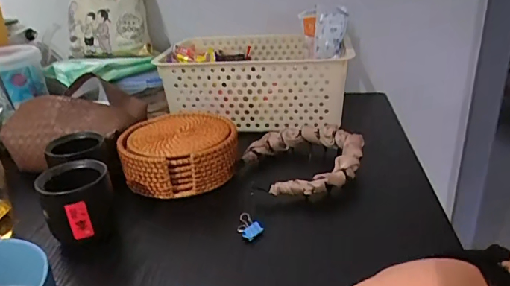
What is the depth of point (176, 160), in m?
0.509
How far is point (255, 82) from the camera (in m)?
0.653
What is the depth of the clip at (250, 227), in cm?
42.5
